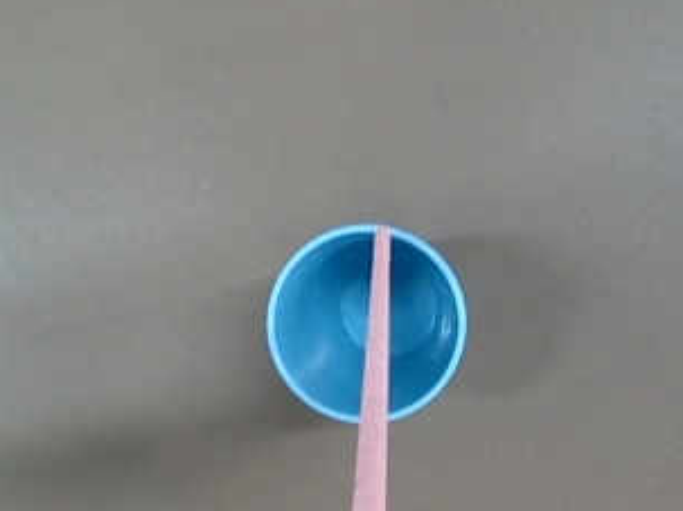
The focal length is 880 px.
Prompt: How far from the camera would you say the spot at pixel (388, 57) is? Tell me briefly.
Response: Seen from the camera, the spot at pixel (388, 57) lies at a depth of 44.8 centimetres.

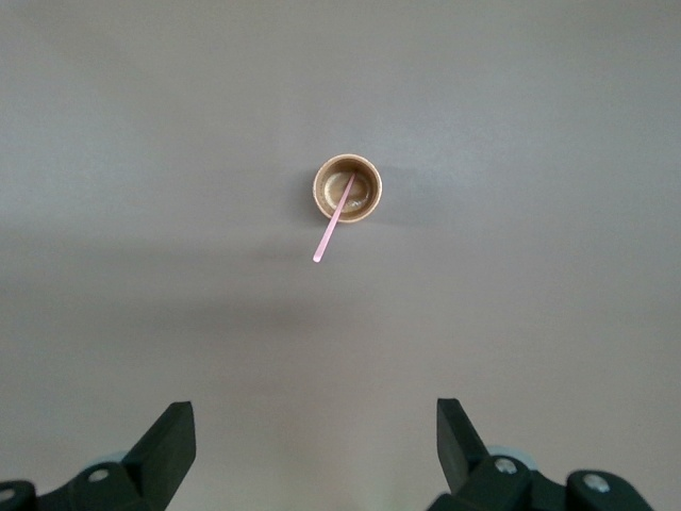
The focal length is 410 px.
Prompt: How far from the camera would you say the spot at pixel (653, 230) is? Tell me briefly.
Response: Seen from the camera, the spot at pixel (653, 230) lies at a depth of 60.6 centimetres.

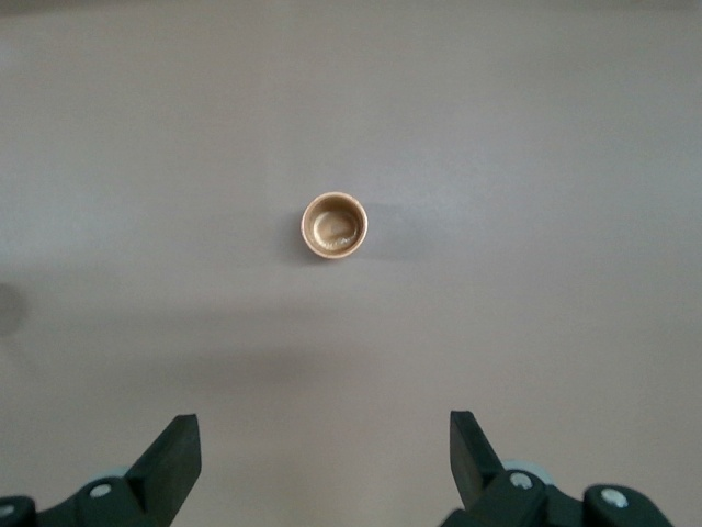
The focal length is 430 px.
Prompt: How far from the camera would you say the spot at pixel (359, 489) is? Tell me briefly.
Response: Seen from the camera, the spot at pixel (359, 489) lies at a depth of 66.7 centimetres.

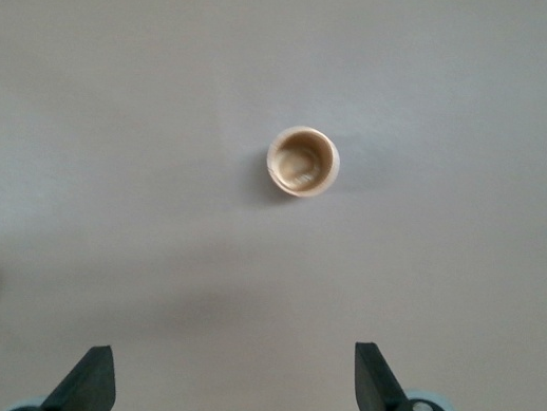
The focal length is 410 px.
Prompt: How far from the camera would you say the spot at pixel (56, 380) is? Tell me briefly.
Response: Seen from the camera, the spot at pixel (56, 380) lies at a depth of 62.6 centimetres.

